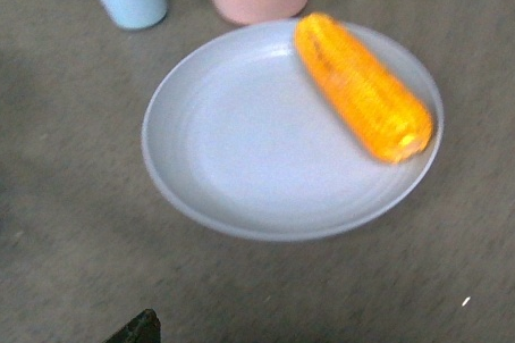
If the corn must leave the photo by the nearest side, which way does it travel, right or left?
Right

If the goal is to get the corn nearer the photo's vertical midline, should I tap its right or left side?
Right

